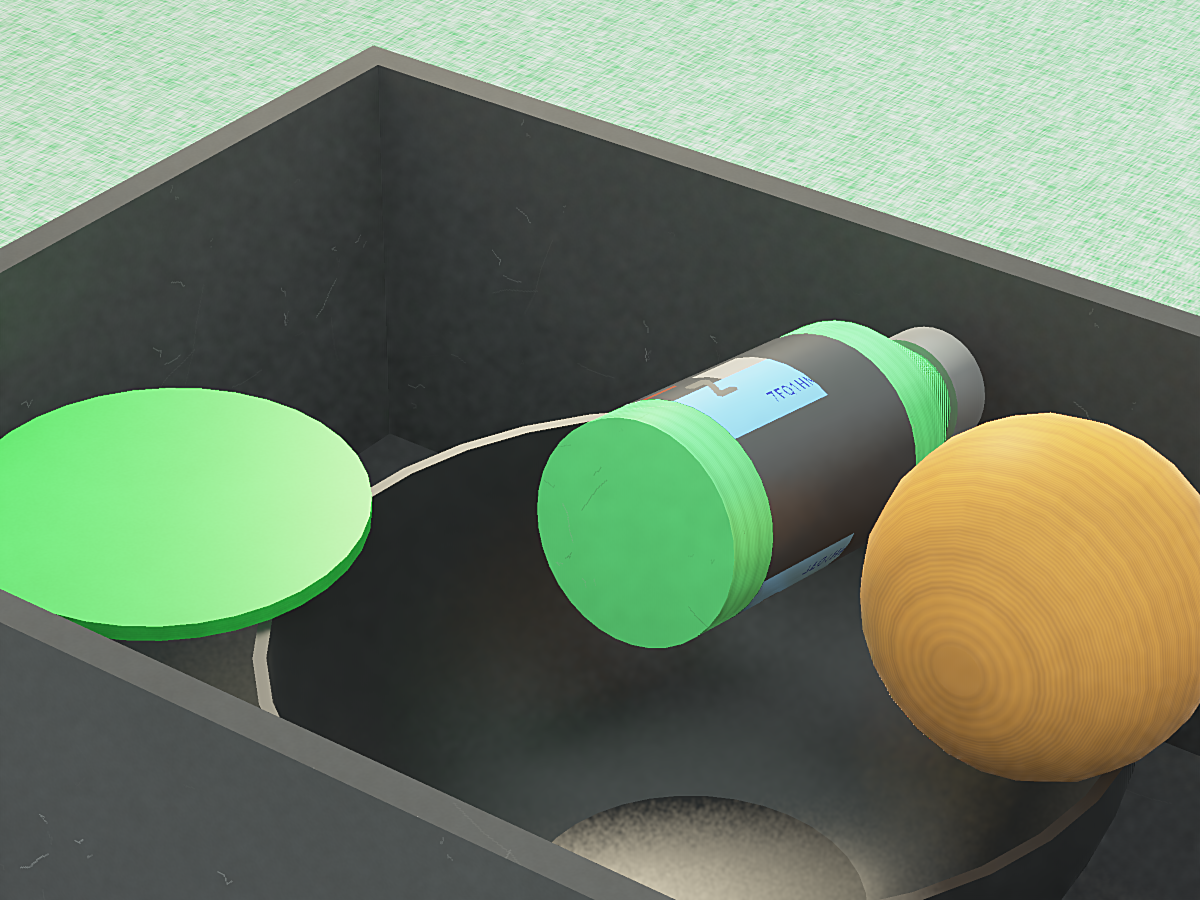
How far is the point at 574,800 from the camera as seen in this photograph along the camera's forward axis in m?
0.834

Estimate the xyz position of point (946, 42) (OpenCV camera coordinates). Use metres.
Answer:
(0.304, -0.357, 3.006)

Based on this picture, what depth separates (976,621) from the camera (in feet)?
2.259

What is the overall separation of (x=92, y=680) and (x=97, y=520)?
0.352 ft

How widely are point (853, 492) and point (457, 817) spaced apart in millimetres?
150

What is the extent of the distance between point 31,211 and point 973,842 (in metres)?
2.019

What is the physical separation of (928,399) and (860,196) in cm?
198.8

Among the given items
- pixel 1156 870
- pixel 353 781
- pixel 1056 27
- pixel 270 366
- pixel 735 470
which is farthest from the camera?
pixel 1056 27

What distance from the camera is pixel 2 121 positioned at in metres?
2.865

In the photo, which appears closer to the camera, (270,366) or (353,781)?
(353,781)

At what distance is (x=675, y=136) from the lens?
284.8 centimetres

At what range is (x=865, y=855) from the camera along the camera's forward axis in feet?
2.682

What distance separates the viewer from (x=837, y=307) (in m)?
0.867

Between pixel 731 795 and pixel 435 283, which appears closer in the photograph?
pixel 731 795

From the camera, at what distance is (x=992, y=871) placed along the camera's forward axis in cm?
69.6

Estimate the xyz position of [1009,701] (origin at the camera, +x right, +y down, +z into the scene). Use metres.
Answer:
(0.083, 0.051, 0.691)

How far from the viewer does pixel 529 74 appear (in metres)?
2.947
